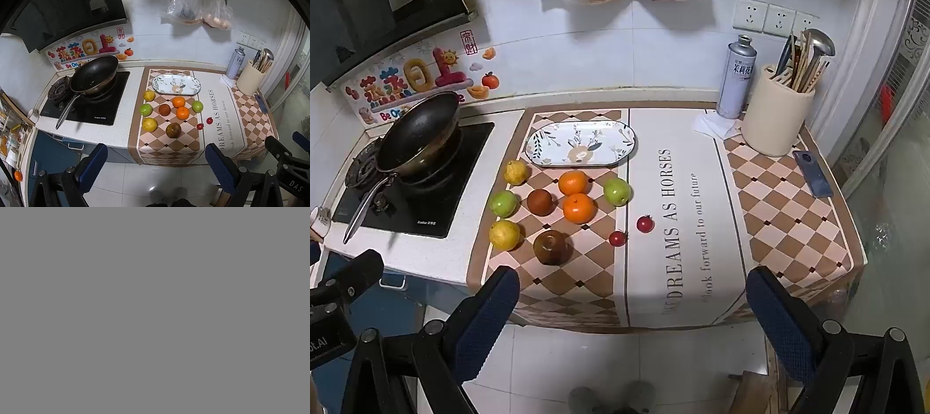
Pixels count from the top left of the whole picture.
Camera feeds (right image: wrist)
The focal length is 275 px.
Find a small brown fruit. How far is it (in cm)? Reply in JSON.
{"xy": [538, 202], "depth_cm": 54.2}
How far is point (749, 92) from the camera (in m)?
0.762
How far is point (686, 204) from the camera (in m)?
0.579
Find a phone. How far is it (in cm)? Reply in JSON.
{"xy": [813, 173], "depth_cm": 61.5}
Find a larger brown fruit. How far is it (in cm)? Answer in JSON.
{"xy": [552, 248], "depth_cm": 46.5}
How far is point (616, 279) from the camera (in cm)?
48.1
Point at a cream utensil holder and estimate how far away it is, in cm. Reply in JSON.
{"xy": [778, 119], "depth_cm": 57.3}
